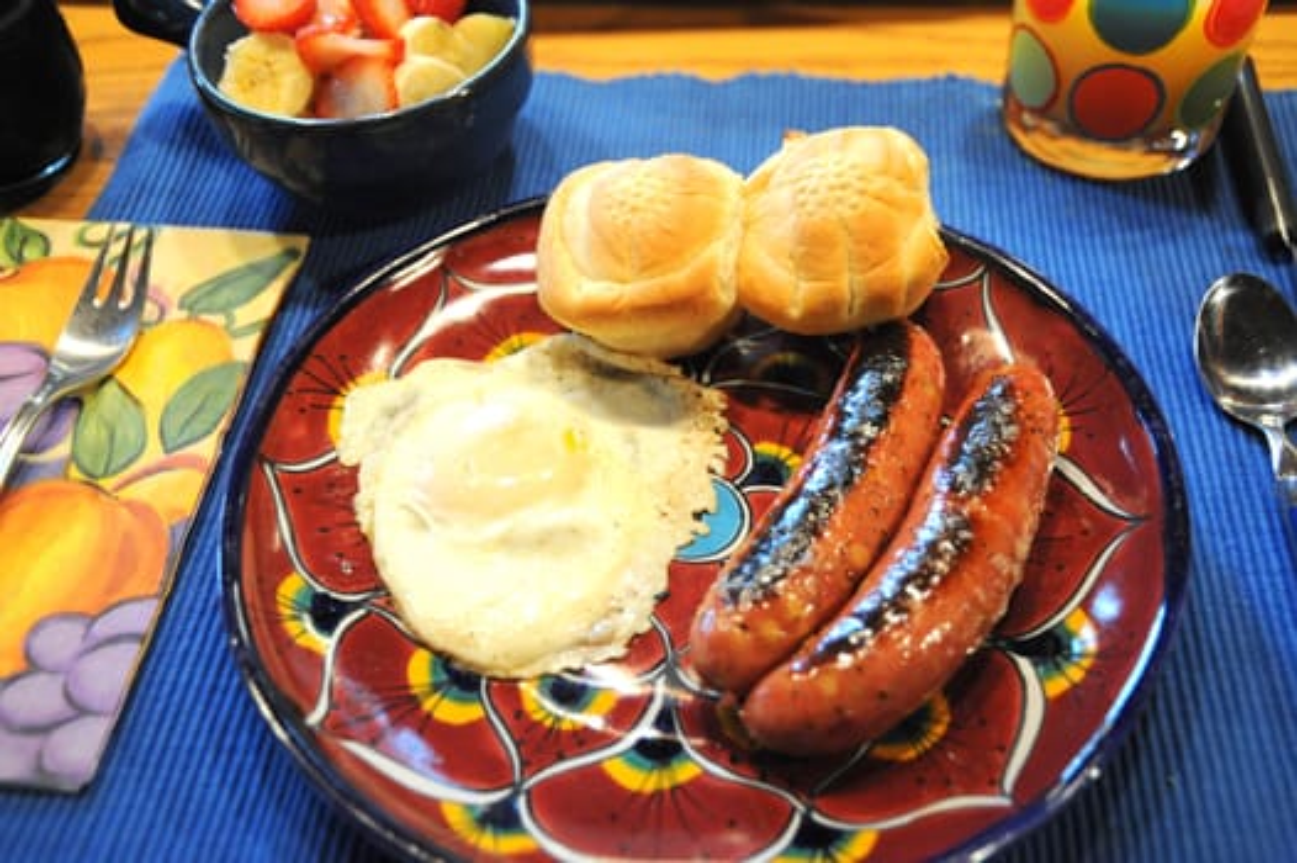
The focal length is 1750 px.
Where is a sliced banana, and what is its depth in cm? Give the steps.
Location: (267, 75)
Endpoints: (225, 50), (309, 99)
Span in the image = sqrt((309 - 225)**2 + (99 - 50)**2) = 97 px
Real span ~ 3.2 cm
Distance from the camera = focal length * real span / span in the image = 1750 * 3.2 / 97 = 57.7 cm
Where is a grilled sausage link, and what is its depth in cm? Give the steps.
Location: (923, 578)
Endpoints: (805, 750), (1051, 390)
Span in the image = sqrt((1051 - 805)**2 + (750 - 390)**2) = 436 px
Real span ~ 10.8 cm
Distance from the camera = focal length * real span / span in the image = 1750 * 10.8 / 436 = 43.3 cm
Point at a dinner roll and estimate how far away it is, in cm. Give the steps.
Location: (839, 233)
Endpoints: (768, 321), (911, 139)
Span in the image = sqrt((911 - 768)**2 + (321 - 139)**2) = 231 px
Real span ~ 6.7 cm
Distance from the camera = focal length * real span / span in the image = 1750 * 6.7 / 231 = 50.8 cm
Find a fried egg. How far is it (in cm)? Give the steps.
Location: (531, 496)
Endpoints: (368, 536), (723, 447)
Span in the image = sqrt((723 - 368)**2 + (536 - 447)**2) = 366 px
Real span ~ 10.1 cm
Distance from the camera = focal length * real span / span in the image = 1750 * 10.1 / 366 = 48.3 cm
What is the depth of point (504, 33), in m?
0.594
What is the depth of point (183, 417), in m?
0.538
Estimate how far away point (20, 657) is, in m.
0.477
